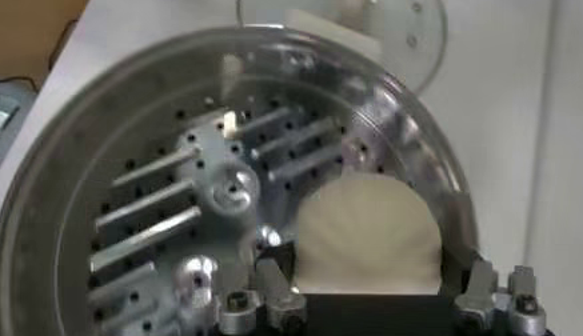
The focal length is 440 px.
Checking: how far is the spot at [402, 6] from my camera right now? Reply in plain English. Around 581 mm.
the depth at the spot at [50, 27]? Reply in plain English. Estimated at 1266 mm.
Is it the case that the spot at [448, 79] lies farther from the camera than the spot at [432, 168]? Yes
What's the depth of the spot at [496, 243] in this frame? Reply in plain English. It's 516 mm away.
